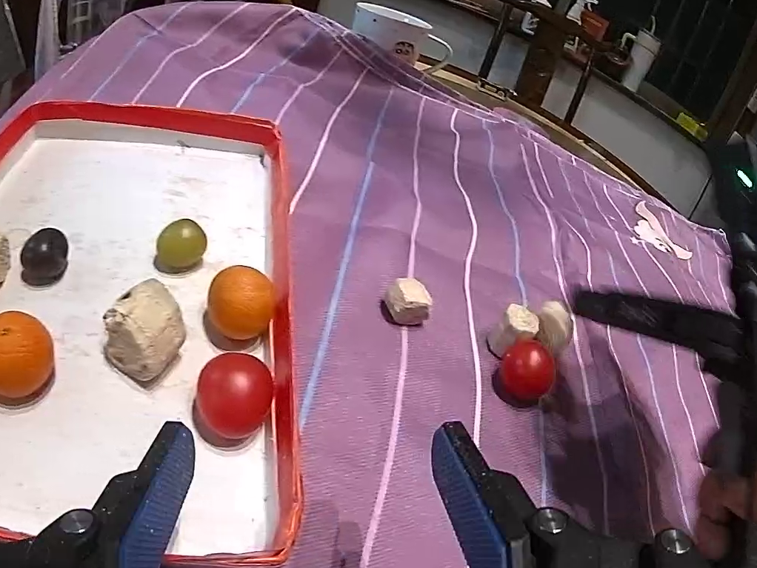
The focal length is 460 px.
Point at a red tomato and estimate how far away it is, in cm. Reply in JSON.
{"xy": [235, 394], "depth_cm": 16.6}
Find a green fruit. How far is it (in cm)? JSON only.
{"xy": [182, 243], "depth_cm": 22.6}
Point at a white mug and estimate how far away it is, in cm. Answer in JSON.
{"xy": [393, 29], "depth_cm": 46.8}
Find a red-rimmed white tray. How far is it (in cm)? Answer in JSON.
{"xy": [284, 285], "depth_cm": 21.3}
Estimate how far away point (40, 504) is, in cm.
13.8
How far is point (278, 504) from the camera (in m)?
0.165
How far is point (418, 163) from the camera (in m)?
0.395
